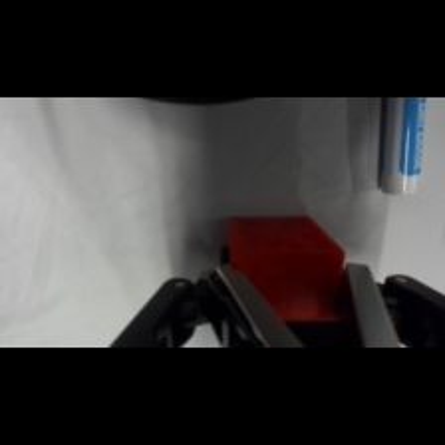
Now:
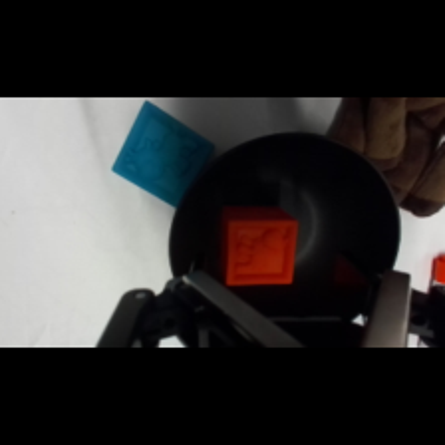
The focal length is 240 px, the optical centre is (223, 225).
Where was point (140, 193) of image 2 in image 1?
out of view
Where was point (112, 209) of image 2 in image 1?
out of view
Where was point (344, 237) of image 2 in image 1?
out of view
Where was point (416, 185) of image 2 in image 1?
out of view
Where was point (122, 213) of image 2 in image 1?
out of view
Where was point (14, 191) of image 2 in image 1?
out of view
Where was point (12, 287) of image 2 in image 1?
out of view
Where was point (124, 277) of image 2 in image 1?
out of view
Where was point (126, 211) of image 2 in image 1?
out of view
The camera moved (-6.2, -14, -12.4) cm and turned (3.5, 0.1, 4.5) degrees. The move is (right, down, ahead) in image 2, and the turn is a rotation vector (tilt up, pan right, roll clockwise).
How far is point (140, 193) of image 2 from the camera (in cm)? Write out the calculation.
In image 1: out of view, so can't triangulate
Depth ≈ 23.1 cm
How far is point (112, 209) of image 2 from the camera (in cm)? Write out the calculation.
In image 1: out of view, so can't triangulate
Depth ≈ 23.4 cm
